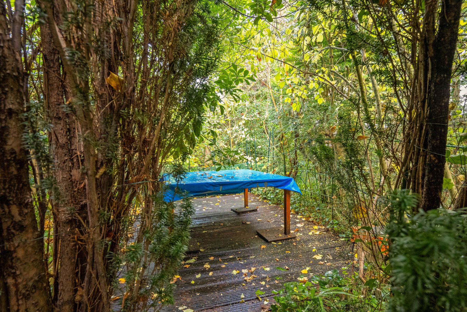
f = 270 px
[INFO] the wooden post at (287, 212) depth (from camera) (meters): 3.8
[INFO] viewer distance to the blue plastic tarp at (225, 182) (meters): 3.6
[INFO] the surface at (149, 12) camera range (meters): 1.5
